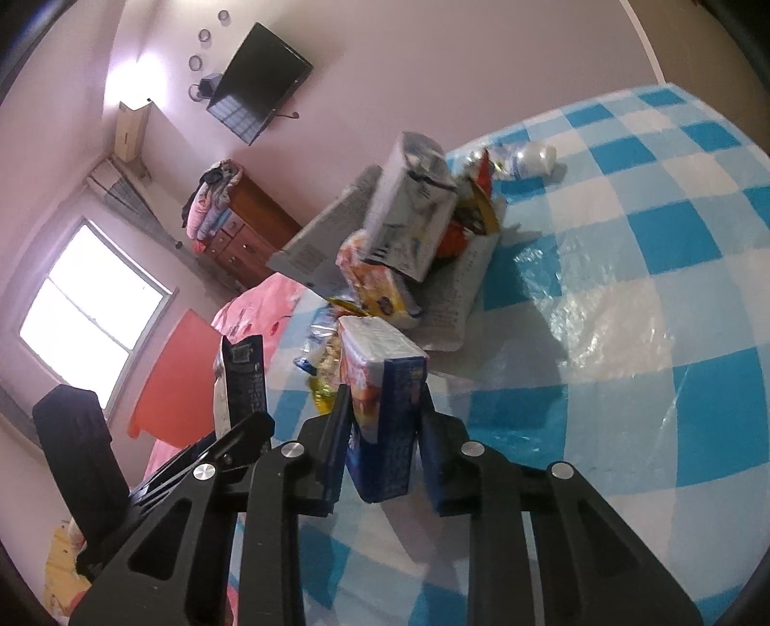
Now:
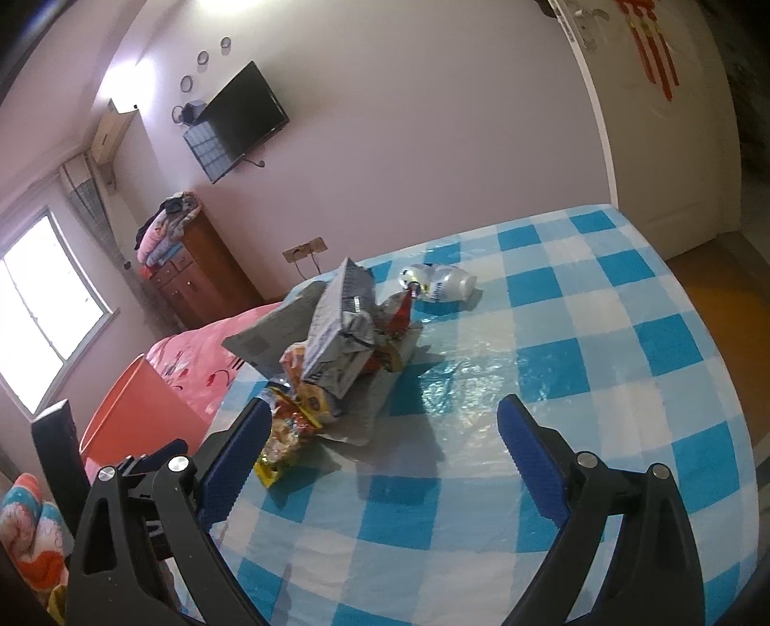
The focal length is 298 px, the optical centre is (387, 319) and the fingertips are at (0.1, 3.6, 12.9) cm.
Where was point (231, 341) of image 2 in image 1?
[278, 260]
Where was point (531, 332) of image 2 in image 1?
[636, 196]
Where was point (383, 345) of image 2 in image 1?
[469, 196]
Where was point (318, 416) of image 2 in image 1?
[391, 320]
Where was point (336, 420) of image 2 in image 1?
[416, 323]
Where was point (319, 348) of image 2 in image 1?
[382, 208]
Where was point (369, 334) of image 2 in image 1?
[447, 176]
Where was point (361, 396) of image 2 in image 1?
[445, 287]
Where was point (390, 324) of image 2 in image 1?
[471, 188]
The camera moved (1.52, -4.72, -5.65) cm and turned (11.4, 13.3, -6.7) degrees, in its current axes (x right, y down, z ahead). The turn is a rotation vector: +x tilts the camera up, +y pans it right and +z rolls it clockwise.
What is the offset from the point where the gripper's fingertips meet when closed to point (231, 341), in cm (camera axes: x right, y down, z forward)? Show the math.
Match in image 1: (278, 260)
Lens distortion: too large to triangulate
Depth by eye ≈ 30.8 cm
Right of the camera ≈ -18.0 cm
Down from the camera ≈ 2.5 cm
Offset = (right, down, depth) - fingertips = (-18.0, 2.5, 30.8) - (0.1, 3.6, 12.9) = (-18.1, -1.1, 17.9) cm
Would the fingertips close on that exact spot? no
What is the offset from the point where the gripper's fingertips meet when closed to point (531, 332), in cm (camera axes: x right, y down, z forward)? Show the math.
Match in image 1: (636, 196)
Lens distortion: too large to triangulate
Depth by eye ≈ 25.1 cm
Right of the camera ≈ 13.2 cm
Down from the camera ≈ 1.1 cm
Offset = (right, down, depth) - fingertips = (13.2, 1.1, 25.1) - (0.1, 3.6, 12.9) = (13.1, -2.5, 12.2) cm
Would the fingertips close on that exact spot? no
